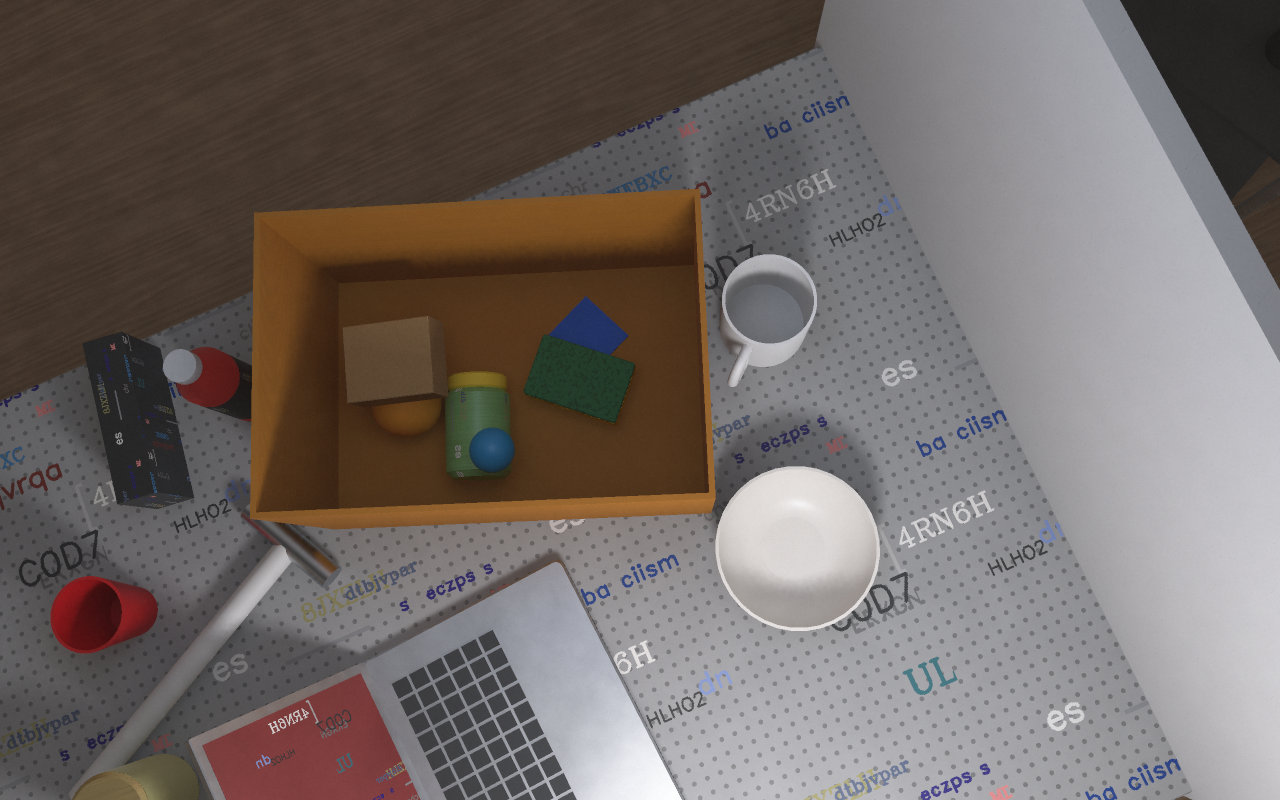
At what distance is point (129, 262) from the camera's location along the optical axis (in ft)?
6.16

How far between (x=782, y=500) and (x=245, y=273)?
3.731 feet

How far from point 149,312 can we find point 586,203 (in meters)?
1.19

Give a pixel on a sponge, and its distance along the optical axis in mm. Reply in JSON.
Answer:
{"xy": [580, 380], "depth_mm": 1112}

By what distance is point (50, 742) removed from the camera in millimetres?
1116

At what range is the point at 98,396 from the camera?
1.08m

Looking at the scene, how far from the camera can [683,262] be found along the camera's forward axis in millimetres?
1148

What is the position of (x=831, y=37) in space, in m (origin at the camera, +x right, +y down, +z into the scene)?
(0.195, -0.370, 1.148)

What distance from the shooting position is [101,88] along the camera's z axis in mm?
1926

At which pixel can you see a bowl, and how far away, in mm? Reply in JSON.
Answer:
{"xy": [797, 548], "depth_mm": 1108}

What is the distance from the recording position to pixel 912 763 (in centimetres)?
107.6

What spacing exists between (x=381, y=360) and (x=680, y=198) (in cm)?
31.8

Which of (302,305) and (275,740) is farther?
(302,305)

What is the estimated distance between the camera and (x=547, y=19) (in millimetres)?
1909

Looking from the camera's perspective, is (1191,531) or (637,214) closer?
(1191,531)

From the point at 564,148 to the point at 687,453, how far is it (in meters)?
0.90

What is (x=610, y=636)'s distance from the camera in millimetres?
1107

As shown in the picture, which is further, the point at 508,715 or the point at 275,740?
the point at 508,715

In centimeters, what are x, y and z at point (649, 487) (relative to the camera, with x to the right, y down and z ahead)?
(0.9, 8.7, 112.5)
